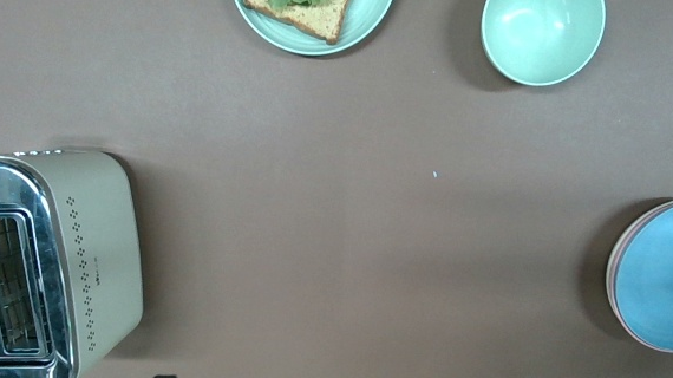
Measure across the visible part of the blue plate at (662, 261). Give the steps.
Physical span ~ 18.9 cm
Edges: (661, 206), (661, 350)
Apparent span = 350 - 206 = 144 px
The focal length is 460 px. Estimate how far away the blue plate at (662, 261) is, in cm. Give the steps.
Depth = focal length * physical span / apparent span = 460 * 18.9 / 144 = 60.4 cm
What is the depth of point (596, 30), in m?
0.504
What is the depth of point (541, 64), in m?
0.538
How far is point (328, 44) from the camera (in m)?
0.543
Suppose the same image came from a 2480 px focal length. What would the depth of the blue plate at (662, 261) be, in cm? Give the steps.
Depth = focal length * physical span / apparent span = 2480 * 18.9 / 144 = 325.5 cm
